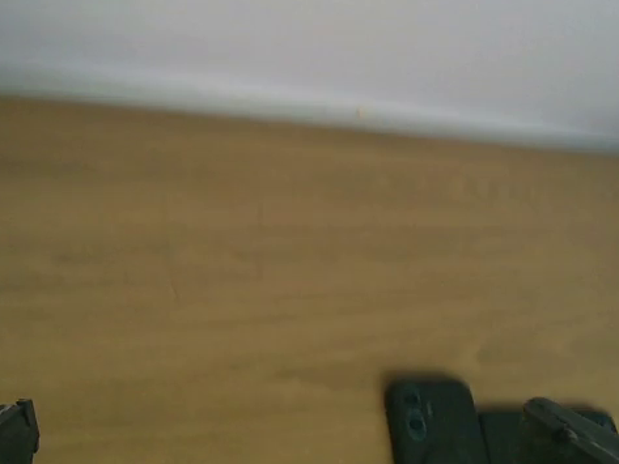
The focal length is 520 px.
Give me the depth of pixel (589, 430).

7.7 cm

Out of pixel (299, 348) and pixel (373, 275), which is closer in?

Pixel (299, 348)

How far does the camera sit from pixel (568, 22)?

48.9 cm

